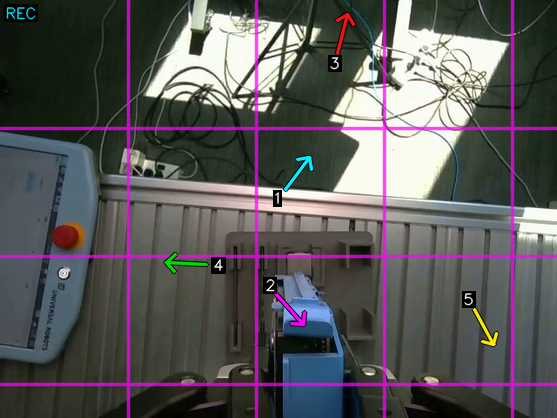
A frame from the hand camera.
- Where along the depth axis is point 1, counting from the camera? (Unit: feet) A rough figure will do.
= 4
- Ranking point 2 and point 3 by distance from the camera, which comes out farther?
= point 3
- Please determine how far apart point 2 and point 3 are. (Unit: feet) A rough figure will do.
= 5
